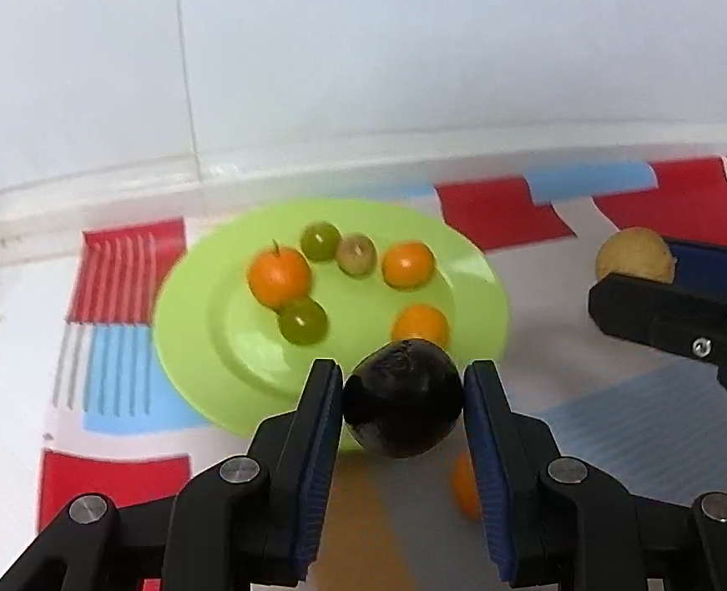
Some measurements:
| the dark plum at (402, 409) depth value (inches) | 4.6 |
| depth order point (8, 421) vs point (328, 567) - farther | point (8, 421) |
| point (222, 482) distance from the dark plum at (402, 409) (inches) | 2.0 |
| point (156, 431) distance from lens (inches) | 10.4 |
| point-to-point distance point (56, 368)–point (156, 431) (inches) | 3.1 |
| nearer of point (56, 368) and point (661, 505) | point (661, 505) |
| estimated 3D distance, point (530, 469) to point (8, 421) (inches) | 12.2 |
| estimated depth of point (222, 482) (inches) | 3.1 |
